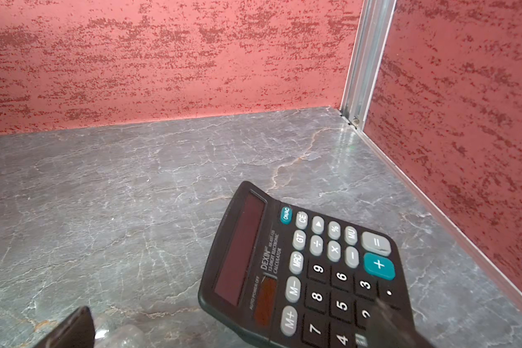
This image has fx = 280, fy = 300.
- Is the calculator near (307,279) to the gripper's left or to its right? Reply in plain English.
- Right!
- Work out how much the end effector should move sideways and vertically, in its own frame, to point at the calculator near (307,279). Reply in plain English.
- Move the gripper 59 mm right and 74 mm down.
